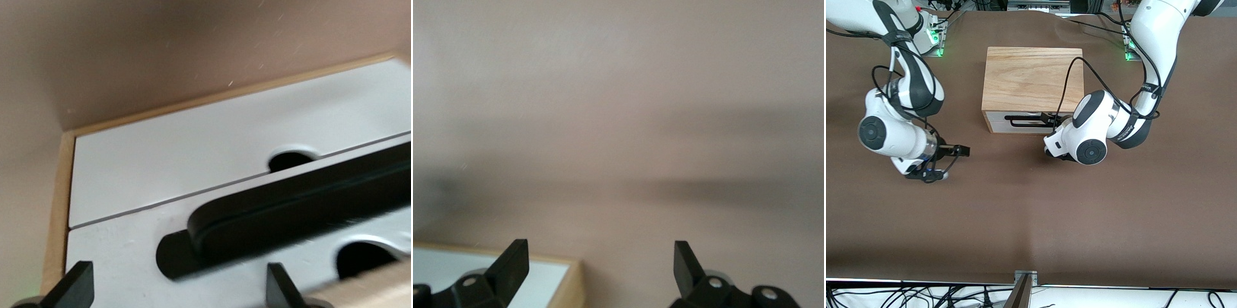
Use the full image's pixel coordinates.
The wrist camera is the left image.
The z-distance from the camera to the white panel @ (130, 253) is 7.2 inches.
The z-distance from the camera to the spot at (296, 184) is 6.6 inches.
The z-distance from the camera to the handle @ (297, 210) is 6.5 inches.
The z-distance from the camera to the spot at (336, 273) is 6.4 inches.
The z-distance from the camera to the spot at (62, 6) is 8.1 inches.
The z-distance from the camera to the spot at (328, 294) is 5.8 inches.
